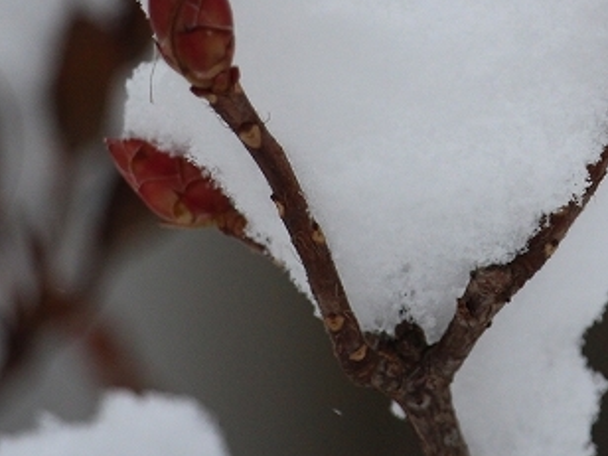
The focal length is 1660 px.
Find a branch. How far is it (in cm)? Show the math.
Pixel: (297, 226)
Edge pixels: (233, 72), (364, 368)
Span in pixels = sqrt((364 - 233)^2 + (368 - 72)^2) = 324 px
Actual span: about 2.5 cm
Distance from the camera = focal length * actual span / span in pixels = 1660 * 2.5 / 324 = 12.8 cm
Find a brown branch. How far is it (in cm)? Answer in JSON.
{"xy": [565, 216], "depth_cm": 13.5}
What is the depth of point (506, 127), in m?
0.14
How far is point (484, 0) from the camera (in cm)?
13.8
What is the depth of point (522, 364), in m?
0.15
